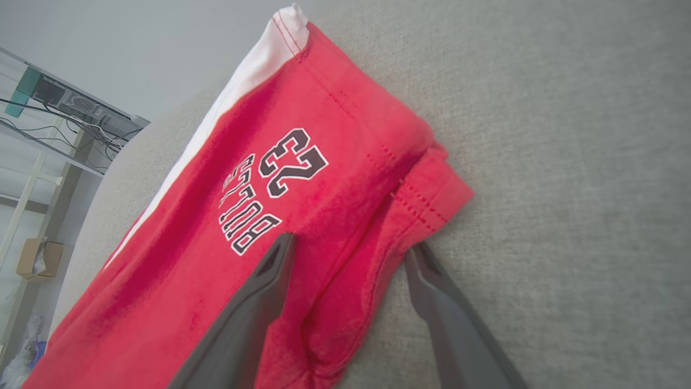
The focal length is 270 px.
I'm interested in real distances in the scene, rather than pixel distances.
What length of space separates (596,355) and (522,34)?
0.451 ft

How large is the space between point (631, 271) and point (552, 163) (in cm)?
4.3

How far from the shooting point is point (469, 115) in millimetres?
126

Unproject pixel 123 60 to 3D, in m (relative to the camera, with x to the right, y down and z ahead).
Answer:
(-0.551, -0.327, 0.645)

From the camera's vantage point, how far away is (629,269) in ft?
0.256

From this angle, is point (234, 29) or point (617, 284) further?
point (234, 29)

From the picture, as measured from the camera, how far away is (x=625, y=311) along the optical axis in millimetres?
75

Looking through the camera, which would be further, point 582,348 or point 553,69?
point 553,69

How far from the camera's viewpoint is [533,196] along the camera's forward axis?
0.326 feet

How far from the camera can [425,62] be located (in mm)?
152

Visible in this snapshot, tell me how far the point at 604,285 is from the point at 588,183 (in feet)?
0.115

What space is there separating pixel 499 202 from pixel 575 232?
0.026 m

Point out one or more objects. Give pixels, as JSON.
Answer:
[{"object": "red fabric", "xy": [243, 189]}]

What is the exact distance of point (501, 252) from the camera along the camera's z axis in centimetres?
9.8

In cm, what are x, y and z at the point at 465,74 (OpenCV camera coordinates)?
(6.2, -6.0, 13.6)

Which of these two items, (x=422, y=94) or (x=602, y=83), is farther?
(x=422, y=94)

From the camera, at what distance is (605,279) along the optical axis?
0.263 feet

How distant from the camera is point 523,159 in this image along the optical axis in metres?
0.106
